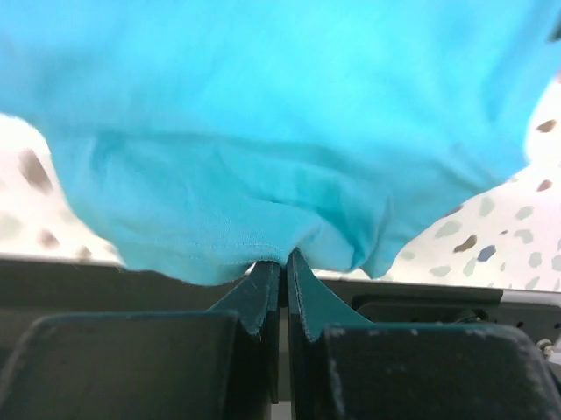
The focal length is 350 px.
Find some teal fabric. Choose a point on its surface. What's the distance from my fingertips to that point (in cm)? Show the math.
Where the fingertips would meet: pixel (284, 256), depth ≈ 14.9 cm
Teal fabric: pixel (224, 135), depth ≈ 18.7 cm
Forward = object depth − fingertip depth = 18.7 − 14.9 = 3.8 cm
Right of the fingertips ≈ -3.3 cm
Down from the fingertips ≈ -6.1 cm
Total distance = √(forward² + right² + down²) = √(3.8² + (-3.3)² + (-6.1)²) = 7.9 cm
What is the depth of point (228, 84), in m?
0.180
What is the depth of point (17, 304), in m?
0.205
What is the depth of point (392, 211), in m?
0.220
